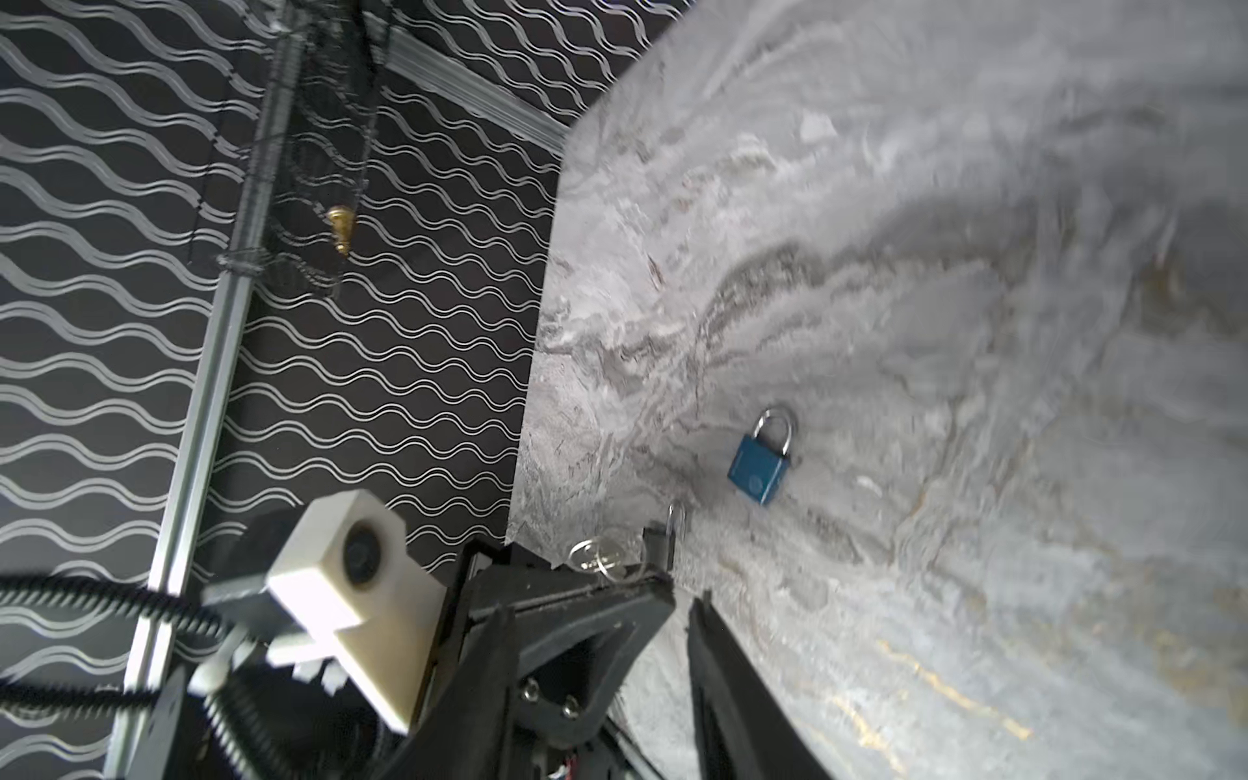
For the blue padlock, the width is 0.035 meters.
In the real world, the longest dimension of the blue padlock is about 0.063 meters.
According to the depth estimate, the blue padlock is 0.306 meters from the camera.
